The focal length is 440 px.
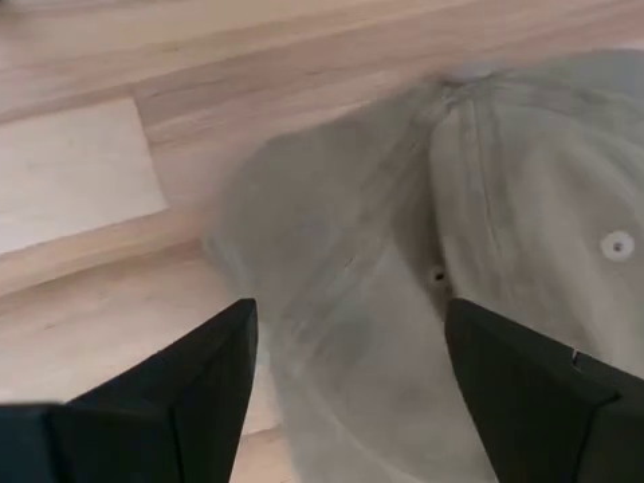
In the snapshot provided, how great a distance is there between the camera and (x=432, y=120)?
152 millimetres

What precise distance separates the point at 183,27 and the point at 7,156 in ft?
0.25

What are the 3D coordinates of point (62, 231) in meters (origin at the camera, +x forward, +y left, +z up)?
(0.153, 0.093, 0.004)

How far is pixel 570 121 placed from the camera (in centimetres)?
12.9

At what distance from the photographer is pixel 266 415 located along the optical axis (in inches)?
6.70

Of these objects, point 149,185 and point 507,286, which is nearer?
point 507,286

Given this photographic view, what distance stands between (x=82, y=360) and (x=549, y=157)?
17.3 centimetres

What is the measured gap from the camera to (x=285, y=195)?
0.12 meters

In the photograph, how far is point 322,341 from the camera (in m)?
0.12

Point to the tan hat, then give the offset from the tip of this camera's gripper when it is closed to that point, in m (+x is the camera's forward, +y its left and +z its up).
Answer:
(472, 269), offset (0.023, -0.037, 0.012)

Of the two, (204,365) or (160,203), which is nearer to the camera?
(204,365)

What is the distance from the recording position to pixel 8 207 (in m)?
0.15

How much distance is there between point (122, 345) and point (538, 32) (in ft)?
0.66

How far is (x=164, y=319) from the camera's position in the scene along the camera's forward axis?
0.16 m

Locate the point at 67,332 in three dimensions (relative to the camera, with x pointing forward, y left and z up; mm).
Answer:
(157, 94, -33)

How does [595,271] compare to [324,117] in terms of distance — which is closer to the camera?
[595,271]

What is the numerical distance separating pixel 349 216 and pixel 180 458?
7.4 cm

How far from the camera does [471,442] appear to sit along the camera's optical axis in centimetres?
12.3
